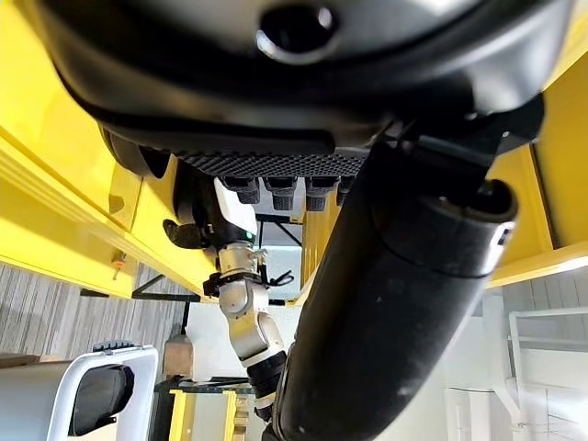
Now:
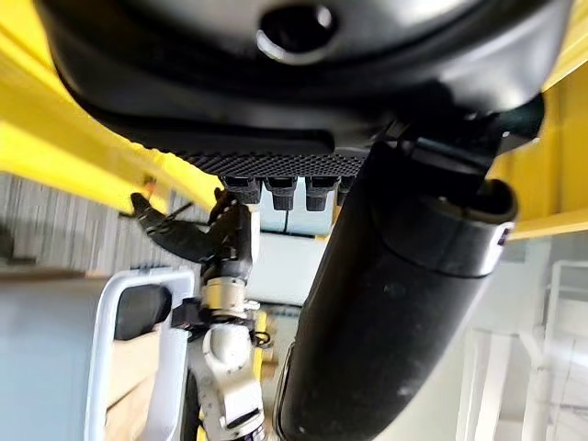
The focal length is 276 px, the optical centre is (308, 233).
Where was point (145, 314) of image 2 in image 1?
[103, 403]
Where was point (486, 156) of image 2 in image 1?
on the gripper
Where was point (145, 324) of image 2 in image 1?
[102, 415]
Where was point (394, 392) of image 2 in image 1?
on the gripper
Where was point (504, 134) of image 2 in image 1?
on the gripper
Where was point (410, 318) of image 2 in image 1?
on the gripper
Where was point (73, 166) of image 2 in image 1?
[41, 247]
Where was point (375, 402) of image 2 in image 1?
on the gripper
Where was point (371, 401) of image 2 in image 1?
on the gripper
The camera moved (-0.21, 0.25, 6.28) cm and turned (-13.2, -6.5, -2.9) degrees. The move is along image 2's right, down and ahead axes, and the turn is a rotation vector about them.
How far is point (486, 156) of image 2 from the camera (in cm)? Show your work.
In image 1: it moves with the camera, so can't triangulate
Estimated depth ≈ 5.2 cm
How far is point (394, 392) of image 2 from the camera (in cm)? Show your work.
In image 1: it moves with the camera, so can't triangulate
Estimated depth ≈ 6.8 cm
